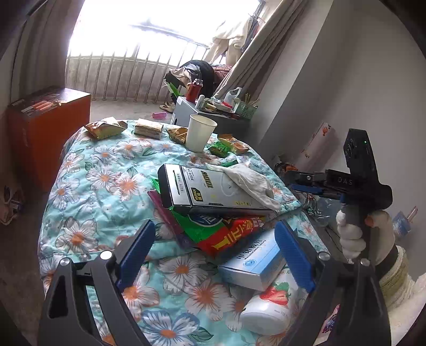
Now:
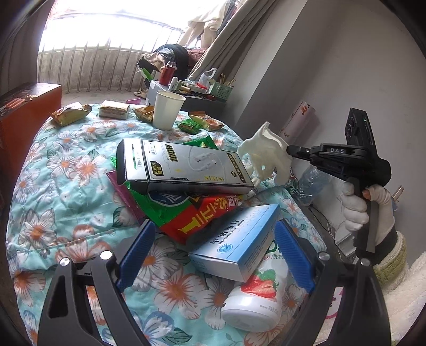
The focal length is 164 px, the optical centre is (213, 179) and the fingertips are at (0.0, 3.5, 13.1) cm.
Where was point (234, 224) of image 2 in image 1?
[257, 243]
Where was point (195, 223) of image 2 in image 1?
[226, 241]
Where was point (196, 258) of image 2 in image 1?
[224, 269]
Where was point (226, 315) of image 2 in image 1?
[245, 318]
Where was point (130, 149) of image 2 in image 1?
[172, 175]
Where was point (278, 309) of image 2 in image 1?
[288, 314]
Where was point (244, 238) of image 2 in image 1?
[265, 255]
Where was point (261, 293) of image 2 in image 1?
[276, 300]
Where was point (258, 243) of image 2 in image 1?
[277, 260]
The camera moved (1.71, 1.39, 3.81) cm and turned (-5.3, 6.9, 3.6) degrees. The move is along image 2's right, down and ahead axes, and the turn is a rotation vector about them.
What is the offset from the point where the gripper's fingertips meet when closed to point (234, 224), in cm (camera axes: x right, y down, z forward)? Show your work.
In image 1: (257, 243)
Lens distortion: small
Corrected for the turn = (257, 243) rotated by (5.3, -6.9, -3.6) degrees = (239, 223)
Disparity in x = 239 - 234 = 5 px, too small to triangulate
Depth ≈ 21.8 cm
Right of the camera ≈ 2.9 cm
Down from the camera ≈ 6.2 cm
From the fingertips = (right, down, depth) - fingertips = (2.9, 6.2, 21.8) - (0.0, 3.5, 13.1) = (2.9, 2.7, 8.7) cm
Between the fingers? no
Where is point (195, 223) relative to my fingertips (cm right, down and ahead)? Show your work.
In image 1: (226, 241)
Lens distortion: too large to triangulate
Depth ≈ 19.0 cm
Right of the camera ≈ -2.1 cm
Down from the camera ≈ 5.3 cm
From the fingertips = (right, down, depth) - fingertips = (-2.1, 5.3, 19.0) - (0.0, 3.5, 13.1) = (-2.1, 1.8, 5.9) cm
Between the fingers? no
